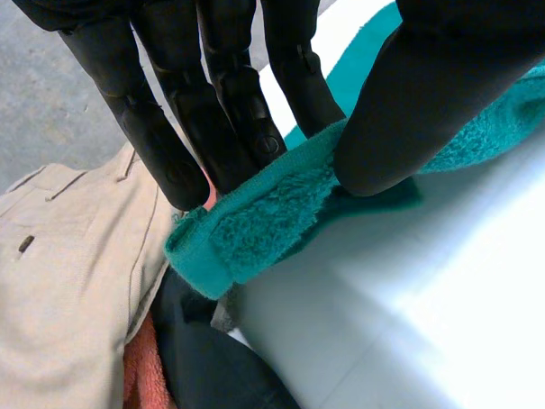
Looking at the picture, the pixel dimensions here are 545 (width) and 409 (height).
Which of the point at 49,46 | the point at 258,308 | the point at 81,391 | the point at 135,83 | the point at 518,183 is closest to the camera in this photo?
the point at 135,83

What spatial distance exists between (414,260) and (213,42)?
18.4 centimetres

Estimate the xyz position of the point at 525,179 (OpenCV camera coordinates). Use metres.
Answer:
(0.163, -0.016, 0.224)

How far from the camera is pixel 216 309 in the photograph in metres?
0.27

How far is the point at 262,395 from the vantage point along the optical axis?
0.21 metres

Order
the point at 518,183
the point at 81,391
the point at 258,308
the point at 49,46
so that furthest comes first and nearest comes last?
the point at 49,46 → the point at 258,308 → the point at 518,183 → the point at 81,391

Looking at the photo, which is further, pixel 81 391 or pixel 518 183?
pixel 518 183

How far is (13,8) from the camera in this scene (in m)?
0.49

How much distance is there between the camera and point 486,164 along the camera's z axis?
0.24m

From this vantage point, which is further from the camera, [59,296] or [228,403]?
[59,296]

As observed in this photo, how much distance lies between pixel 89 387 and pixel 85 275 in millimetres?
79

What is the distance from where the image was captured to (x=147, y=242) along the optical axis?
0.25m

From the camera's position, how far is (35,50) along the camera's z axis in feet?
1.71

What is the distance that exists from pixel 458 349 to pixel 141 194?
245 millimetres

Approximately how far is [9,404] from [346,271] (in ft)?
0.72

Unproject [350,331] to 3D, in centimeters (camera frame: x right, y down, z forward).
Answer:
(5.1, 8.3, 23.0)

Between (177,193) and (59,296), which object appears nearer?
(177,193)

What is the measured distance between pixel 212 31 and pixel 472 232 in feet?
0.64

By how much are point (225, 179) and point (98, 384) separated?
155 millimetres

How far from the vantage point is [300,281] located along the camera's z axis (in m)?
0.27

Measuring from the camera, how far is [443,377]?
189mm

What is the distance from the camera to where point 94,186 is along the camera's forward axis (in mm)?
330

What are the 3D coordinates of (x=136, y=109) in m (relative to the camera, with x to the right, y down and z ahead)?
(-0.045, -0.032, 0.118)
